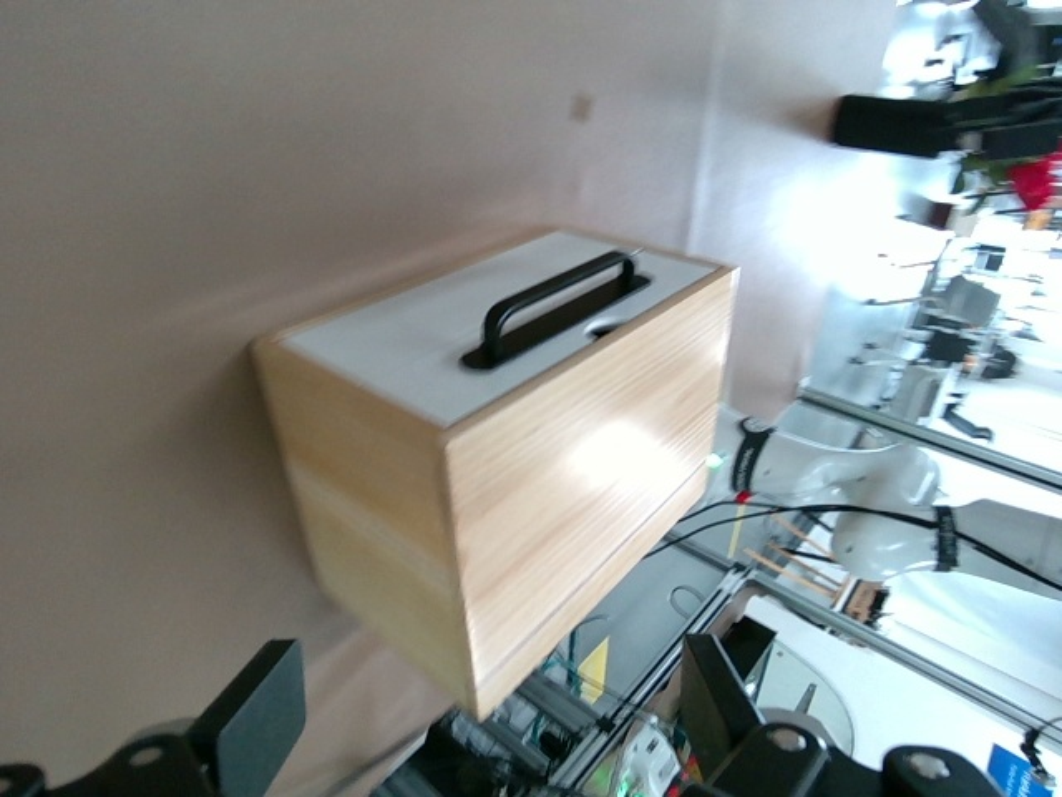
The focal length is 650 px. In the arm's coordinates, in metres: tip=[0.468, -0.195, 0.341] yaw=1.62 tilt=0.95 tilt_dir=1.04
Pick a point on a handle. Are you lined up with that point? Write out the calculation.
Handle: pixel (591, 303)
Spot straight below the gripper: (47, 313)
Offset right in the picture ≈ 0.302 m
Offset up in the picture ≈ -0.053 m
Picture right, in the arm's axes = (cos(yaw), sin(yaw)) = (cos(1.62), sin(1.62)) = (-0.049, 0.999)
Picture up, in the arm's axes = (-sin(yaw), cos(yaw)) = (-0.999, -0.049)
Move = offset right × picture right + offset up × picture up = 0.302 × (-0.049, 0.999) + (-0.053) × (-0.999, -0.049) = (0.038, 0.304) m
Target = tip + move = (0.468, -0.195) + (0.038, 0.304) = (0.506, 0.109) m
Length of the move = √(0.038² + 0.304²) = 0.306 m
Lined up (within 0.02 m)? 0.306 ≥ 0.02, so no
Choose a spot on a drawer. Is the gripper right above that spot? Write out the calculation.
Drawer: pixel (477, 502)
Spot straight below the gripper: (47, 313)
Offset right in the picture ≈ 0.125 m
Offset up in the picture ≈ -0.108 m
Picture right, in the arm's axes = (cos(yaw), sin(yaw)) = (cos(1.62), sin(1.62)) = (-0.049, 0.999)
Picture up, in the arm's axes = (-sin(yaw), cos(yaw)) = (-0.999, -0.049)
Move = offset right × picture right + offset up × picture up = 0.125 × (-0.049, 0.999) + (-0.108) × (-0.999, -0.049) = (0.102, 0.130) m
Target = tip + move = (0.468, -0.195) + (0.102, 0.130) = (0.570, -0.065) m
Length of the move = √(0.102² + 0.130²) = 0.165 m
Lined up (within 0.02 m)? 0.165 ≥ 0.02, so no
